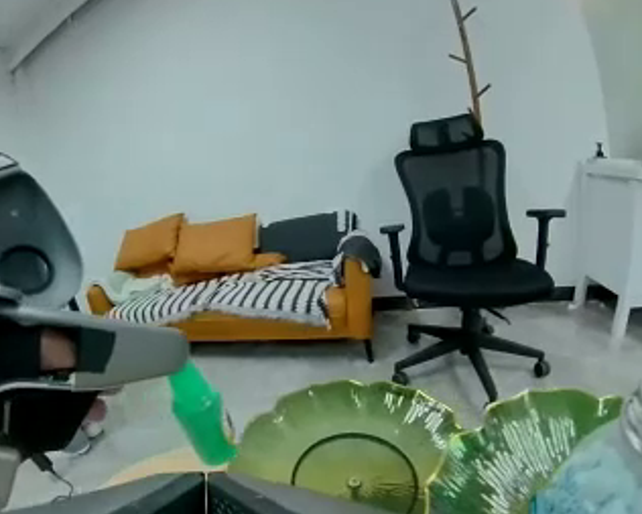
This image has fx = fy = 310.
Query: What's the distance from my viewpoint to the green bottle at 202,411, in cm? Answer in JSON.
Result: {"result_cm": 17.2}
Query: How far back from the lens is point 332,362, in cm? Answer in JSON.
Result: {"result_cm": 152.2}
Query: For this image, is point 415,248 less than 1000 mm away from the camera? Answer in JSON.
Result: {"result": false}
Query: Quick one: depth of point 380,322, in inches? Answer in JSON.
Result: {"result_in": 75.7}
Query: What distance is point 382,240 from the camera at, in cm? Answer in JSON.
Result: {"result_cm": 199.3}
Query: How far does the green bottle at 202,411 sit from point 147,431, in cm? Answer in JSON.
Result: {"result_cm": 126.4}
